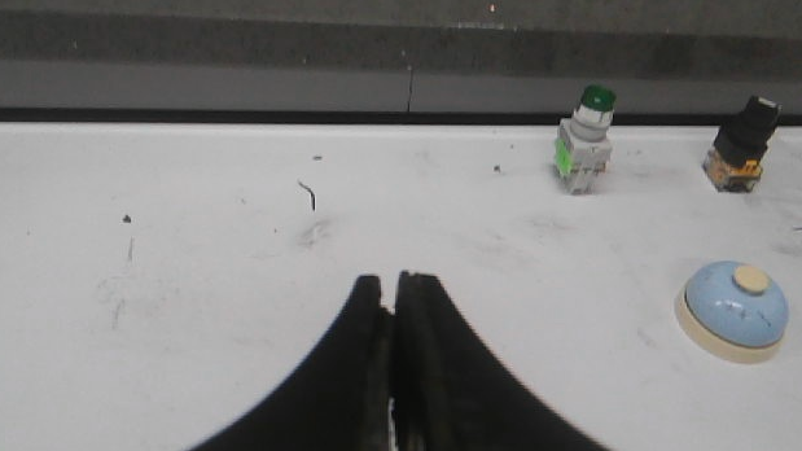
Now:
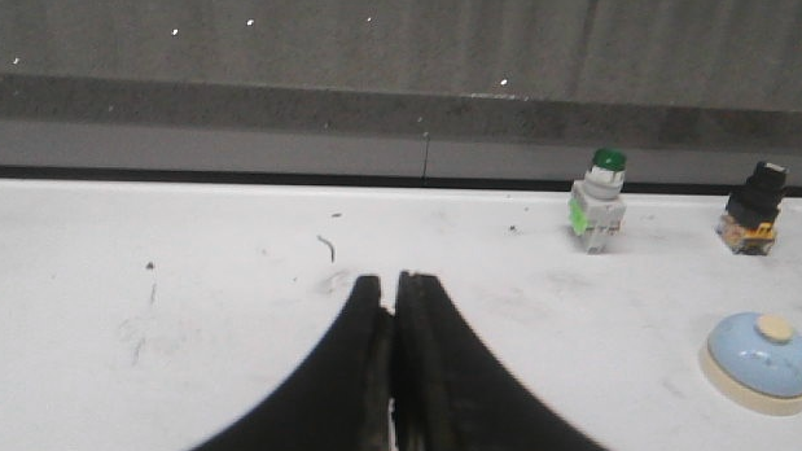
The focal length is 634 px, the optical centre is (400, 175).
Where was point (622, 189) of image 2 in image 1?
[611, 124]
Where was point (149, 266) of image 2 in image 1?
[126, 219]
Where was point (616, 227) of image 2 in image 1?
[600, 168]
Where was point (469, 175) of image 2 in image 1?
[455, 108]
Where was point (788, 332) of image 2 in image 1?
[764, 283]
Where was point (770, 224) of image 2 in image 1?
[756, 162]
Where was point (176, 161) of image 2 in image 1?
[149, 97]
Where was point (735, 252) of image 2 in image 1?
[719, 189]
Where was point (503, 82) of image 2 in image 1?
[492, 8]
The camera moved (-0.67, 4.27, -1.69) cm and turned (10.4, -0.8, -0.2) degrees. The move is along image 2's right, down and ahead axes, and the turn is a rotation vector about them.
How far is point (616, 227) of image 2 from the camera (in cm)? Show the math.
Same point in image 1: (600, 168)
Lens distortion: small
Without the rotation = (600, 168) rotated by (-10.4, 0.8, 0.2) degrees = (613, 285)
Disparity in y = 285 - 227 = 58 px
Pixels from centre = 285 - 175 = 110 px
Depth = (focal length × move down - pixels from centre × move ahead) / disparity = (634 × 4.27 - 110 × (-1.69)) / 58 = (2707.18 - (-185.9)) / 58 = 2893.08 / 58 = 49.9 cm
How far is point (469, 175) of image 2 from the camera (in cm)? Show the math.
Same point in image 1: (455, 108)
Lens distortion: small
Without the rotation = (455, 108) rotated by (-10.4, 0.8, 0.2) degrees = (464, 224)
Disparity in y = 224 - 175 = 49 px
Pixels from centre = 224 - 175 = 49 px
Depth = (focal length × move down - pixels from centre × move ahead) / disparity = (634 × 4.27 - 49 × (-1.69)) / 49 = (2707.18 - (-82.81)) / 49 = 2789.99 / 49 = 56.9 cm
